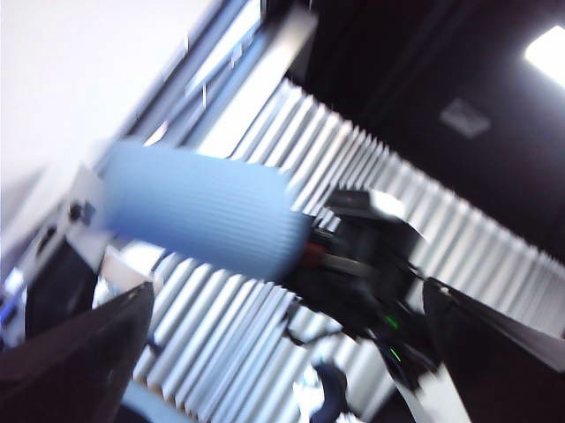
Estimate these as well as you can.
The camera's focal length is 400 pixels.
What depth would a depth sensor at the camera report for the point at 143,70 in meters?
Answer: ~1.383 metres.
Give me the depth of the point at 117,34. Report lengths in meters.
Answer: ~1.135 metres.
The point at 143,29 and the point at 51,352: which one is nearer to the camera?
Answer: The point at 51,352.
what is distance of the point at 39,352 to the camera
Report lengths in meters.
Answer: ~0.086 metres.
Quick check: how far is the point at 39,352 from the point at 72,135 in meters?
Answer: ~1.278 metres.
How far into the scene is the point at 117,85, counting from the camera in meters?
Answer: ~1.282 metres.
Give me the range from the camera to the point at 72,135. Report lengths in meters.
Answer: ~1.192 metres.
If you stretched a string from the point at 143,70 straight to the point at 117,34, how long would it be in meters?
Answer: ~0.249 metres.
